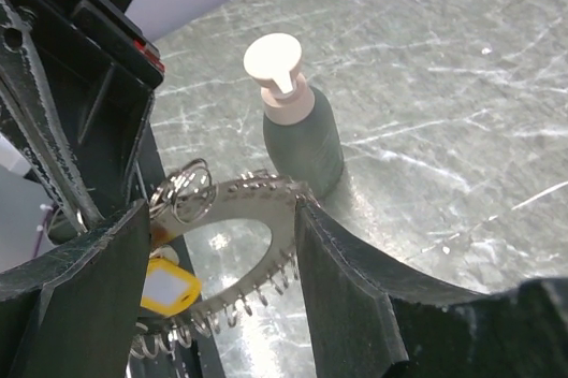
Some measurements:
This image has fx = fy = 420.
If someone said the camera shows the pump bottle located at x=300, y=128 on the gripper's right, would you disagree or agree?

agree

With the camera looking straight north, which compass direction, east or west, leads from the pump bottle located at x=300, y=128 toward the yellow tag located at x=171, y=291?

west

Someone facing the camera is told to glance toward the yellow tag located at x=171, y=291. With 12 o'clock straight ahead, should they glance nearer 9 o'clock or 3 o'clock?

3 o'clock

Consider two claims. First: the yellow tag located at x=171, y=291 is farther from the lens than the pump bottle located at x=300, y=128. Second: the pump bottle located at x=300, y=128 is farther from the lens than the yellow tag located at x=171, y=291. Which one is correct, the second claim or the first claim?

the second claim

